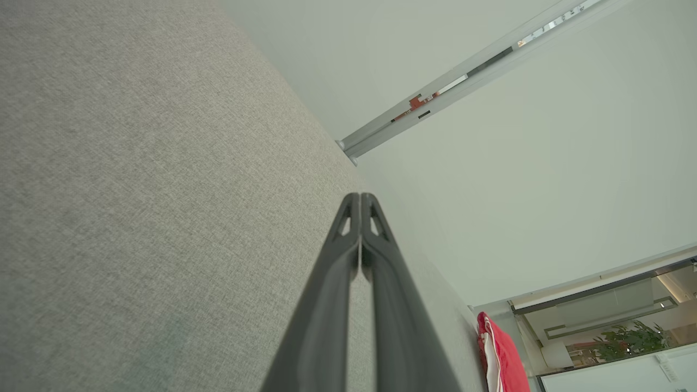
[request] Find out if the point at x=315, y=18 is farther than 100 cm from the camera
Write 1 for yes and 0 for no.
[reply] 0
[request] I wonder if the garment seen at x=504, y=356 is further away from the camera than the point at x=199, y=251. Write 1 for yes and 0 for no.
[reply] 1
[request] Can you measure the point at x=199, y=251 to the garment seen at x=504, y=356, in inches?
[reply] 24.4 in.
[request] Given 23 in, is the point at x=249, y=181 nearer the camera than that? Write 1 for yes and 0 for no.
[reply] 1
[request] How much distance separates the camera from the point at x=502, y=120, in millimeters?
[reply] 713 mm.
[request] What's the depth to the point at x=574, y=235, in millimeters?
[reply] 904 mm.
